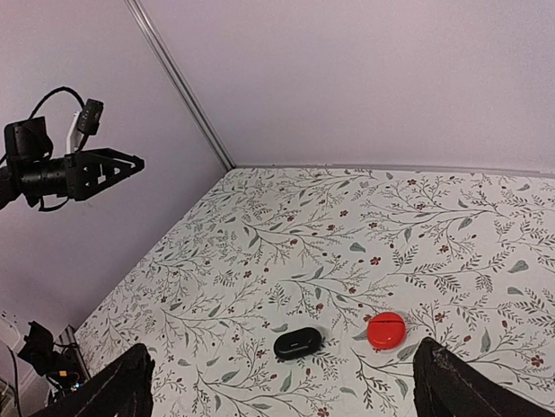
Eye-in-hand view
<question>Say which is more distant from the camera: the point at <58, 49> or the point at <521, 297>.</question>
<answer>the point at <58, 49></answer>
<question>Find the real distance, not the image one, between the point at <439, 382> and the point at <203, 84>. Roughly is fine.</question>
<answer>35 inches</answer>
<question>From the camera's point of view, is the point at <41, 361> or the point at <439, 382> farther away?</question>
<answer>the point at <41, 361></answer>
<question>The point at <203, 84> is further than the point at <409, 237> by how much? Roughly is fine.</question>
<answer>15 inches</answer>
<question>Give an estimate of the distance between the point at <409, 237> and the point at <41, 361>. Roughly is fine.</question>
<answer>29 inches</answer>
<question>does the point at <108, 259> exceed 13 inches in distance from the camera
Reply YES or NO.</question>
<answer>YES</answer>
